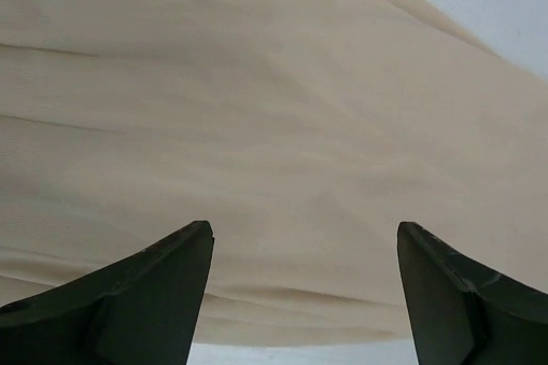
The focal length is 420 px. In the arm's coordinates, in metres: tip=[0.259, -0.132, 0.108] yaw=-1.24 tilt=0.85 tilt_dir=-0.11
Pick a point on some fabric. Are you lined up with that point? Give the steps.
Fabric: pixel (234, 75)
Spot straight below the gripper: (236, 190)
Offset right in the picture ≈ 0.000 m
Offset up in the picture ≈ 0.065 m
Picture right, in the arm's axes = (cos(yaw), sin(yaw)) = (cos(-1.24), sin(-1.24)) = (0.325, -0.946)
Picture up, in the arm's axes = (-sin(yaw), cos(yaw)) = (0.946, 0.325)
Move = offset right × picture right + offset up × picture up = 0.000 × (0.325, -0.946) + 0.065 × (0.946, 0.325) = (0.061, 0.021) m
Goal = tip + move = (0.259, -0.132) + (0.061, 0.021) = (0.320, -0.111) m
Length of the move = √(0.061² + 0.021²) = 0.065 m
Lined up (within 0.02 m)? 0.065 ≥ 0.02, so no
